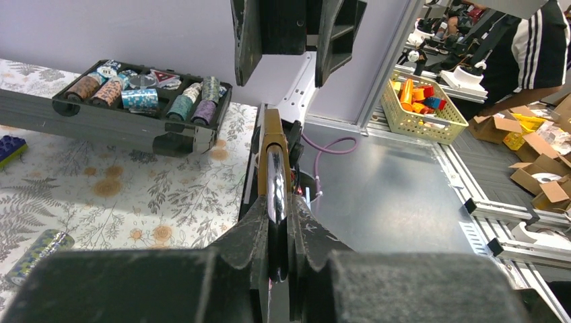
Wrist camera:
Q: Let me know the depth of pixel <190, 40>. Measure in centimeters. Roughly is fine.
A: About 72 centimetres.
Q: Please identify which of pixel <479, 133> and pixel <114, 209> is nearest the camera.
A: Pixel <114, 209>.
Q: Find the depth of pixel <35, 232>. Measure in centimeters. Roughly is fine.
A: About 42 centimetres.
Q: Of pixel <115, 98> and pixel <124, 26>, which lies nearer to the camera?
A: Pixel <115, 98>.
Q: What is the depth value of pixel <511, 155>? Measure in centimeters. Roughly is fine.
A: About 266 centimetres.
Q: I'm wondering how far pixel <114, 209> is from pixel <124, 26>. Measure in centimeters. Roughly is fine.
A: About 48 centimetres.
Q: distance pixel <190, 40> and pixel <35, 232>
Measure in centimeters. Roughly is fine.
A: About 53 centimetres.
